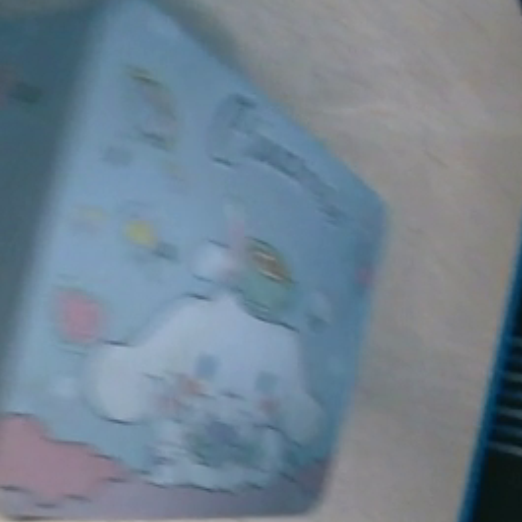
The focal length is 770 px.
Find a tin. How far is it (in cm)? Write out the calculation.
Location: (115, 272)
Endpoints: (56, 517), (192, 35)
Span in pixels = sqrt((192 - 56)**2 + (517 - 35)**2) = 501 px
Physical span ~ 12.7 cm
Depth = focal length * physical span / span in pixels = 770 * 12.7 / 501 = 19.5 cm
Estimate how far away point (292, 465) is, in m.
0.281
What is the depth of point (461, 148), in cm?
58.4
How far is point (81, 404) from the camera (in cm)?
18.8
